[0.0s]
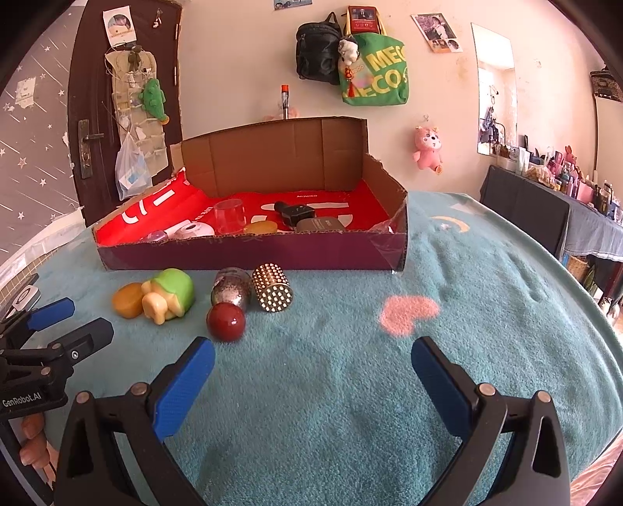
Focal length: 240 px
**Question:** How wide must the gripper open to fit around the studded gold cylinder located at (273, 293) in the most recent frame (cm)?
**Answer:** 2.5

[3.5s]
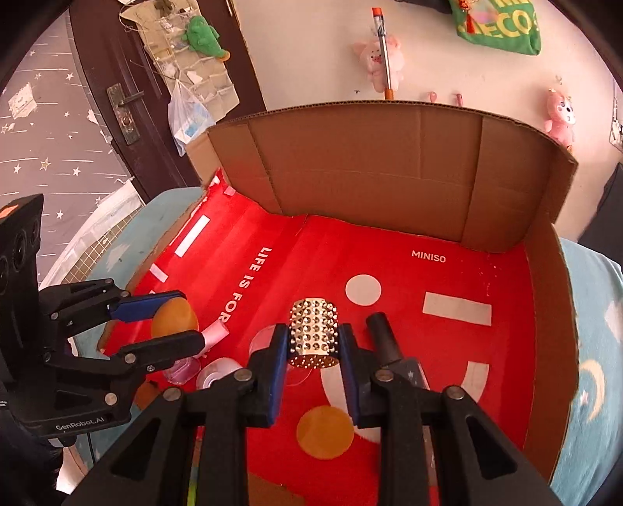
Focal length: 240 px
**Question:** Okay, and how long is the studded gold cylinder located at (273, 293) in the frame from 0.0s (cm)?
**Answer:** 3.9

